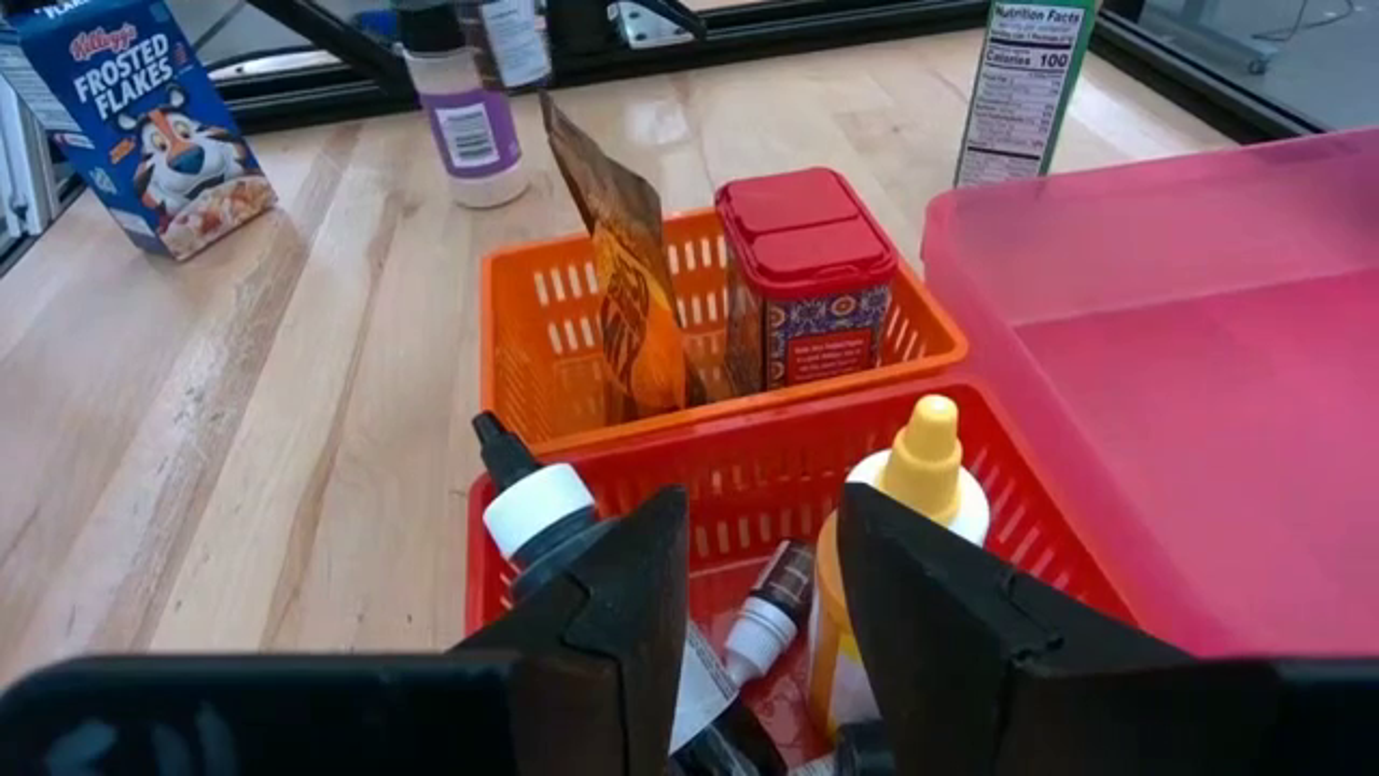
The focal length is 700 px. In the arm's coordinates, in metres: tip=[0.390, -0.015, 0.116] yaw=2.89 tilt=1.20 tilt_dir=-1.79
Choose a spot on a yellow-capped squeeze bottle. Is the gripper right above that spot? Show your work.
Yellow-capped squeeze bottle: pixel (927, 458)
Going straight down, the gripper lands at: (772, 735)
Gap right in the picture ≈ 0.029 m
Gap up in the picture ≈ 0.013 m
Picture right, in the arm's axes = (cos(yaw), sin(yaw)) = (cos(2.89), sin(2.89)) = (-0.969, 0.249)
Picture up, in the arm's axes = (-sin(yaw), cos(yaw)) = (-0.249, -0.969)
Move = gap right × picture right + gap up × picture up = 0.029 × (-0.969, 0.249) + 0.013 × (-0.249, -0.969) = (-0.031, -0.005) m
Goal = tip + move = (0.390, -0.015) + (-0.031, -0.005) = (0.359, -0.020) m
Length of the move = √((-0.031)² + (-0.005)²) = 0.031 m
Lined up (within 0.02 m)? 0.031 ≥ 0.02, so no
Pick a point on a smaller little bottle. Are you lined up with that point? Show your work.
Smaller little bottle: pixel (759, 621)
Going straight down, the gripper lands at: (772, 735)
Gap right in the picture ≈ -0.001 m
Gap up in the picture ≈ 0.036 m
Picture right, in the arm's axes = (cos(yaw), sin(yaw)) = (cos(2.89), sin(2.89)) = (-0.969, 0.249)
Picture up, in the arm's axes = (-sin(yaw), cos(yaw)) = (-0.249, -0.969)
Move = gap right × picture right + gap up × picture up = -0.001 × (-0.969, 0.249) + 0.036 × (-0.249, -0.969) = (-0.008, -0.035) m
Goal = tip + move = (0.390, -0.015) + (-0.008, -0.035) = (0.382, -0.050) m
Length of the move = √((-0.008)² + (-0.035)²) = 0.036 m
Lined up (within 0.02 m)? 0.036 ≥ 0.02, so no
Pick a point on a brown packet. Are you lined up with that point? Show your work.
Brown packet: pixel (615, 257)
Going straight down, the gripper lands at: (772, 735)
Gap right in the picture ≈ -0.035 m
Gap up in the picture ≈ 0.108 m
Picture right, in the arm's axes = (cos(yaw), sin(yaw)) = (cos(2.89), sin(2.89)) = (-0.969, 0.249)
Picture up, in the arm's axes = (-sin(yaw), cos(yaw)) = (-0.249, -0.969)
Move = gap right × picture right + gap up × picture up = -0.035 × (-0.969, 0.249) + 0.108 × (-0.249, -0.969) = (0.007, -0.113) m
Goal = tip + move = (0.390, -0.015) + (0.007, -0.113) = (0.397, -0.128) m
Length of the move = √(0.007² + (-0.113)²) = 0.113 m
Lined up (within 0.02 m)? 0.113 ≥ 0.02, so no
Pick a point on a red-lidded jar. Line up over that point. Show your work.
Red-lidded jar: pixel (813, 274)
Going straight down, the gripper lands at: (772, 735)
Gap right in the picture ≈ 0.023 m
Gap up in the picture ≈ 0.111 m
Picture right, in the arm's axes = (cos(yaw), sin(yaw)) = (cos(2.89), sin(2.89)) = (-0.969, 0.249)
Picture up, in the arm's axes = (-sin(yaw), cos(yaw)) = (-0.249, -0.969)
Move = gap right × picture right + gap up × picture up = 0.023 × (-0.969, 0.249) + 0.111 × (-0.249, -0.969) = (-0.050, -0.102) m
Goal = tip + move = (0.390, -0.015) + (-0.050, -0.102) = (0.340, -0.117) m
Length of the move = √((-0.050)² + (-0.102)²) = 0.114 m
Lined up before the move (within 0.02 m)? 0.114 ≥ 0.02, so no
